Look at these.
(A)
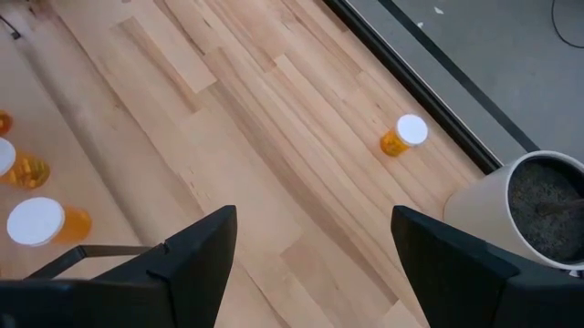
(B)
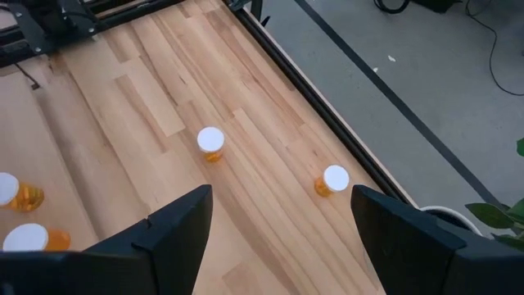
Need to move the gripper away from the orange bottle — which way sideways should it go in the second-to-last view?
right
